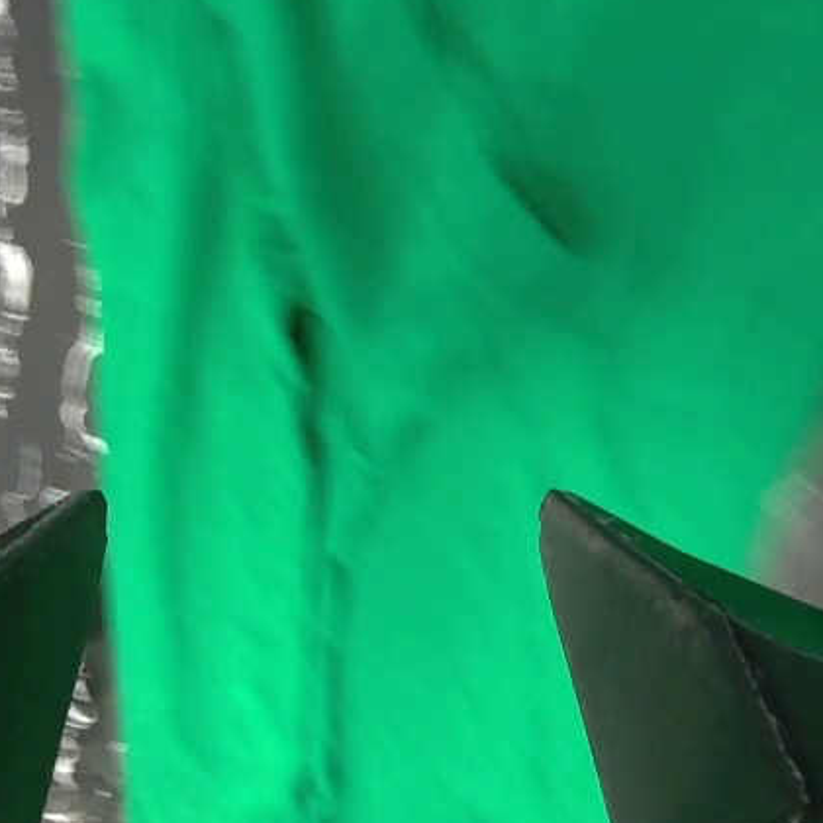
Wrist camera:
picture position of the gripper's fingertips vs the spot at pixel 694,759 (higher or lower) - Higher.
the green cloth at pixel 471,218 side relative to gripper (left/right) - Right.
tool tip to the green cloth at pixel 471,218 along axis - 9cm.
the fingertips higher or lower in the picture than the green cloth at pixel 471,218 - Lower.
